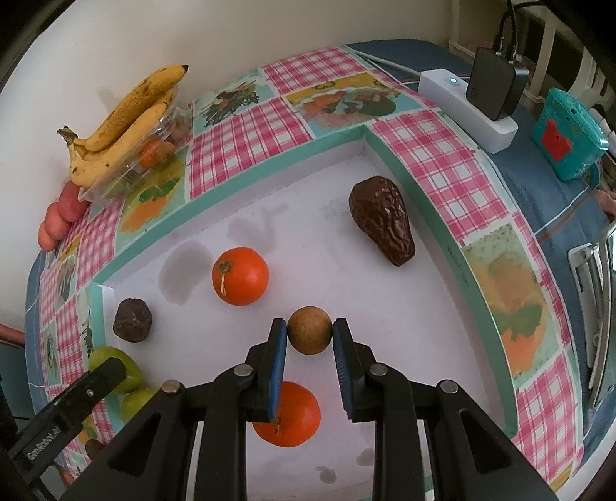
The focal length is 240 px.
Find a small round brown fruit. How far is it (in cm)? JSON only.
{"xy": [310, 335], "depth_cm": 11.9}
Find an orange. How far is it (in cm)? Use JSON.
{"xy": [240, 276], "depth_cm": 13.1}
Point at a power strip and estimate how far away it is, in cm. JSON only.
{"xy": [468, 108], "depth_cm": 14.9}
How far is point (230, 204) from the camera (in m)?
0.174
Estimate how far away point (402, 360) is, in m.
0.125
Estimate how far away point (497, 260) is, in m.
0.130
